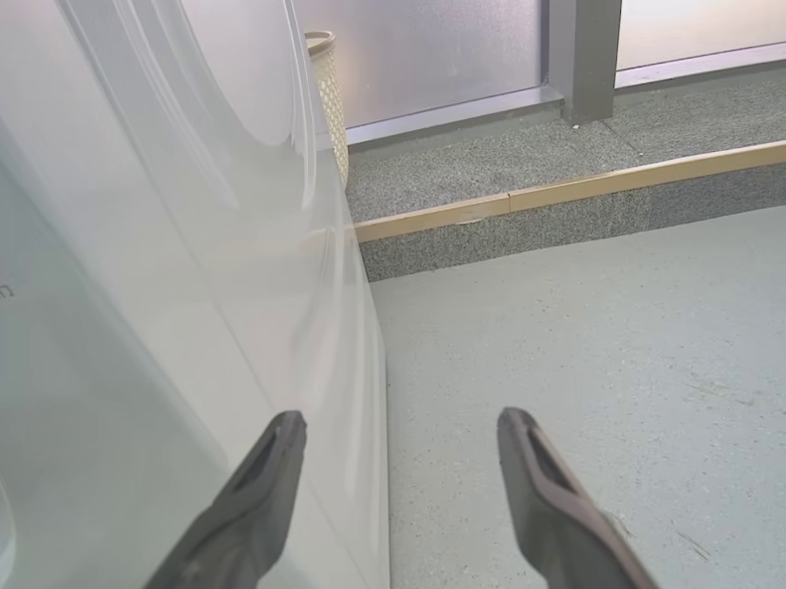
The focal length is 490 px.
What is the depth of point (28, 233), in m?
0.112
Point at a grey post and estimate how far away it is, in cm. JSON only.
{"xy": [582, 39], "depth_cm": 76.3}
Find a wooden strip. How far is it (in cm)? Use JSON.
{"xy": [471, 210], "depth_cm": 73.4}
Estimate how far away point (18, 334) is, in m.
0.131
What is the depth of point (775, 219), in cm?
72.8
